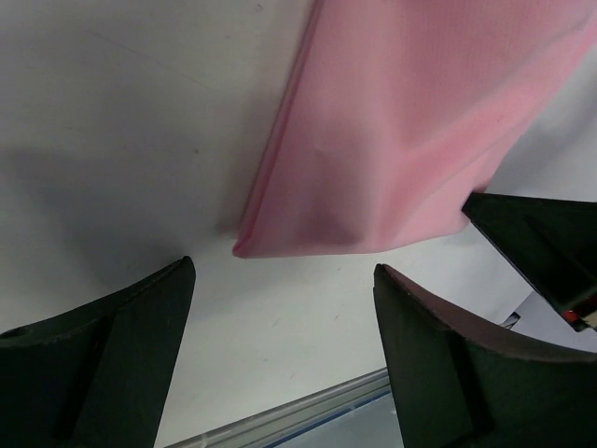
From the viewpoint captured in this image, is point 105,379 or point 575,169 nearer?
point 105,379

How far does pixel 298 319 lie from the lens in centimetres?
23.6

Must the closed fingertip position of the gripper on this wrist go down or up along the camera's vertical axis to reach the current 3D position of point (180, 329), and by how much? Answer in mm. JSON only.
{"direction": "down", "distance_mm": 20}

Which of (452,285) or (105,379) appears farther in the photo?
(452,285)

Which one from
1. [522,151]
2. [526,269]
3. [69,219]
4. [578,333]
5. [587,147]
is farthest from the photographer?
[578,333]

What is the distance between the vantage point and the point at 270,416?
1.025 feet

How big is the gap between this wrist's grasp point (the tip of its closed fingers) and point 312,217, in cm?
3.0

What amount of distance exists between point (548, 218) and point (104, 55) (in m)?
0.231

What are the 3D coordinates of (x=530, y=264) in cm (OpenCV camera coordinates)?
(13.8, 2.3, 21.4)

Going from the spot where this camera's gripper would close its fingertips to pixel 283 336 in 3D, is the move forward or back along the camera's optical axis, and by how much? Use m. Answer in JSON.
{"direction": "forward", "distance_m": 0.090}

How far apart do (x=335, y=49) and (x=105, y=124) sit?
77 millimetres

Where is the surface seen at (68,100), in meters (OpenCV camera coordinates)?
(-0.060, -0.033, 0.095)

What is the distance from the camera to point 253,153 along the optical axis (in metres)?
0.137

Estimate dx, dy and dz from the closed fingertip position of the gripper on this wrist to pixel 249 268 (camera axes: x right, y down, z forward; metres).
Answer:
(-0.017, 0.003, 0.028)

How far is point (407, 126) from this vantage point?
0.531ft

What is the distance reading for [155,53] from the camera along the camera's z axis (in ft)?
0.324

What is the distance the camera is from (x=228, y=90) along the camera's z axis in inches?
4.58

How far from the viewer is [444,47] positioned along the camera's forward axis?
14.5 cm

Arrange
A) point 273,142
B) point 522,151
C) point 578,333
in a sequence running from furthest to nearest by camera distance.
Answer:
point 578,333, point 522,151, point 273,142

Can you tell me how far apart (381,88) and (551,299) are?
0.158m

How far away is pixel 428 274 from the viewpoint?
31.4 cm

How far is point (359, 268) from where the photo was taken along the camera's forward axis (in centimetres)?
23.9

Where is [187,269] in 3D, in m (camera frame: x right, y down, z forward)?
(-0.043, 0.017, 0.141)

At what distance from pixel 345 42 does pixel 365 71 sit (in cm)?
1.4

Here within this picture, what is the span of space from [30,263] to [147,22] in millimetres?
83

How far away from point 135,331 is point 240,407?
8.12 inches
